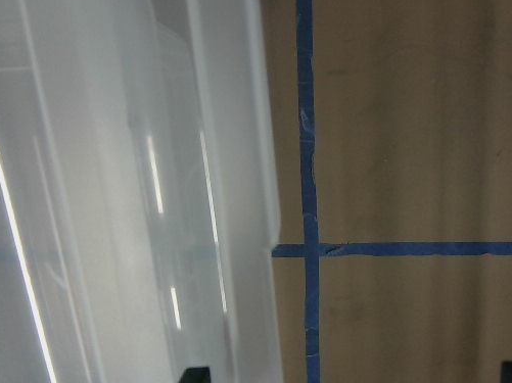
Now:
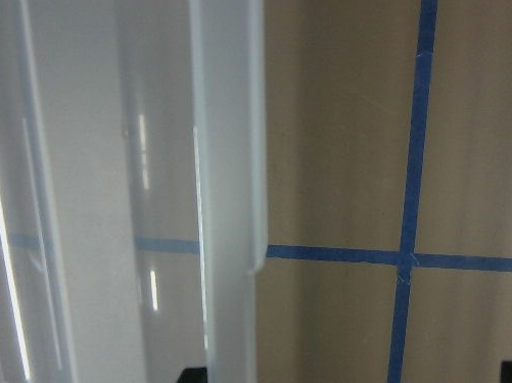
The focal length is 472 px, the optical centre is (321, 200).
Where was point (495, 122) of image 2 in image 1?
out of view
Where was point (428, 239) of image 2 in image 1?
out of view
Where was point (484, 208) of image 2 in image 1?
out of view
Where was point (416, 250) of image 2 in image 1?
out of view
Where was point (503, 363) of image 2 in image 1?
on the gripper
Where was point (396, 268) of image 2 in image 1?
out of view
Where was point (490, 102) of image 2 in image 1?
out of view
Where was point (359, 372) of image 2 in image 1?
out of view
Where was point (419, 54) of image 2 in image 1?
out of view
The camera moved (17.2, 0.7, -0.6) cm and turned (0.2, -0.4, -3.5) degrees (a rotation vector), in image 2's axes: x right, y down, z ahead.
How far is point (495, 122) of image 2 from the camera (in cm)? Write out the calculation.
In image 1: out of view, so can't triangulate
Estimated depth ≈ 30.0 cm
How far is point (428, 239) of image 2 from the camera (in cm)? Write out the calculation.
In image 1: out of view, so can't triangulate
Estimated depth ≈ 32.4 cm
